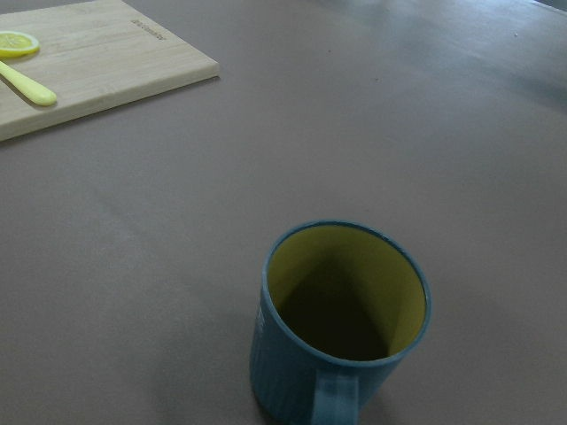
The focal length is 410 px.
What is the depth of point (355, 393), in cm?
17.0
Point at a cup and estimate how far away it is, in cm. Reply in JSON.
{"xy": [345, 309], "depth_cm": 26.1}
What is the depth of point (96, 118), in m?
0.42
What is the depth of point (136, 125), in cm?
41.9
